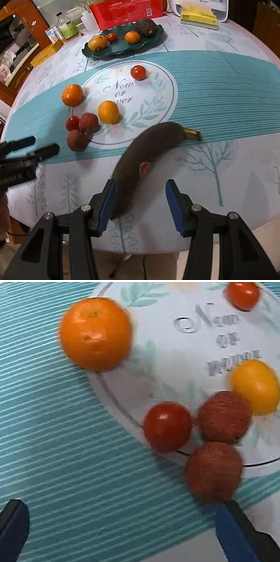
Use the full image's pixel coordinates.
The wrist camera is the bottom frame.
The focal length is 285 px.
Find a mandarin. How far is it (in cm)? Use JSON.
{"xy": [95, 333], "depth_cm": 14.9}
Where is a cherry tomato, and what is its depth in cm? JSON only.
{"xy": [167, 426], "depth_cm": 14.3}
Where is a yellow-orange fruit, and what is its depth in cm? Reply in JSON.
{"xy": [254, 387], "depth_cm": 15.5}
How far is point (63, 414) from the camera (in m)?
0.17
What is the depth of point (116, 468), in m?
0.16
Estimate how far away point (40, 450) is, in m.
0.16
